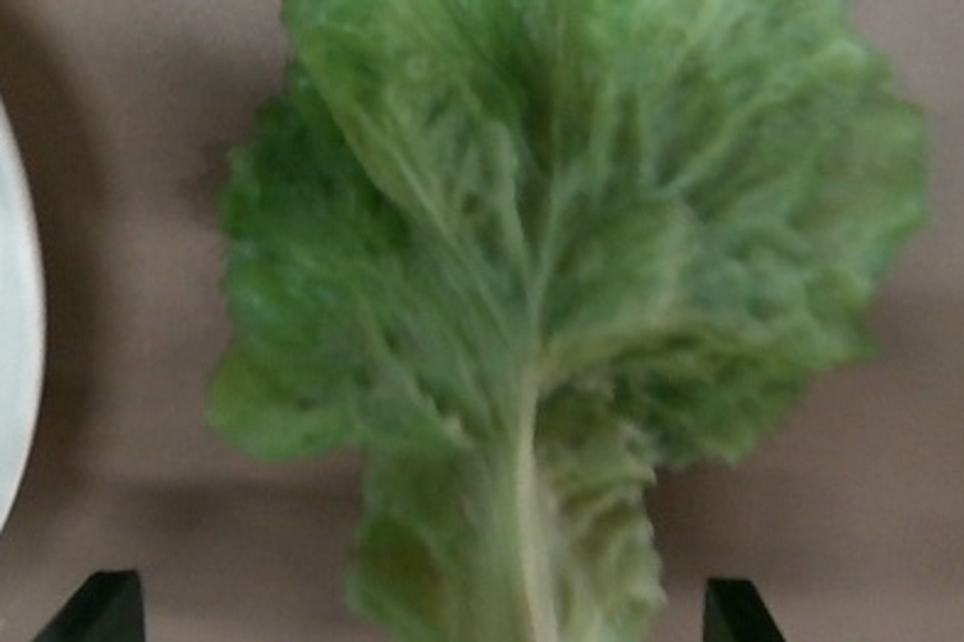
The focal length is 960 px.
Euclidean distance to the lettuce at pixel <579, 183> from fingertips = 76 mm
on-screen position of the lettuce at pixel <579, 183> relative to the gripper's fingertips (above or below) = above
